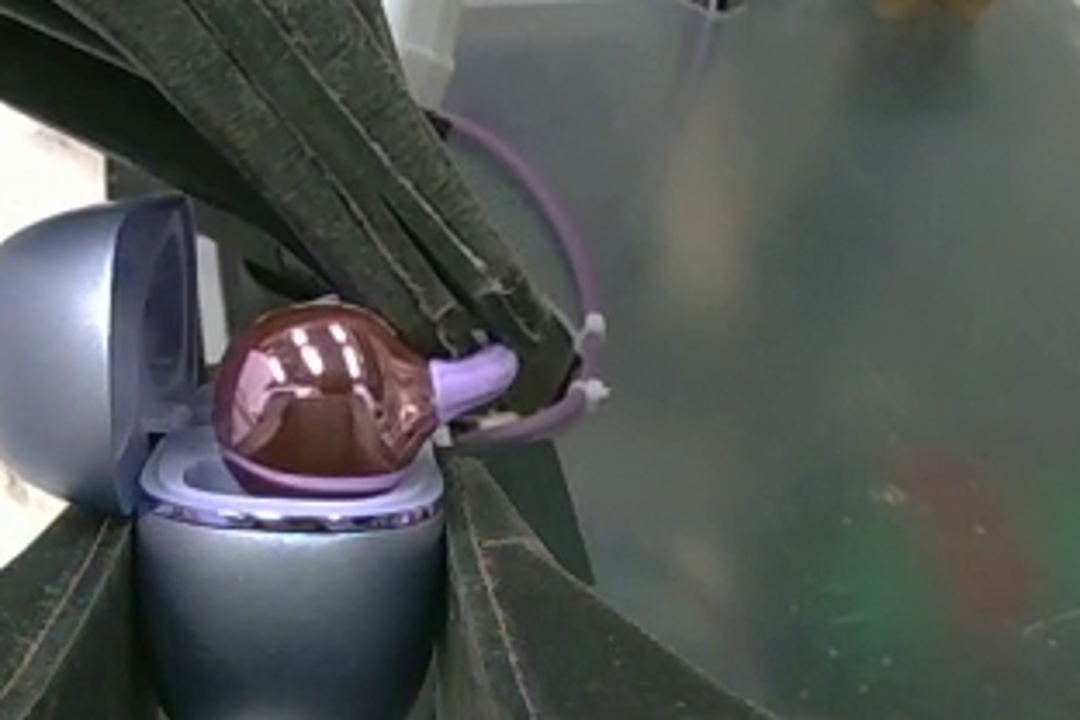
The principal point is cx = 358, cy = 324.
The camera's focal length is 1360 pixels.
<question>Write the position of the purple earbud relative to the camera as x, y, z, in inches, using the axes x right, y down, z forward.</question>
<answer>-0.1, 0.3, 4.4</answer>
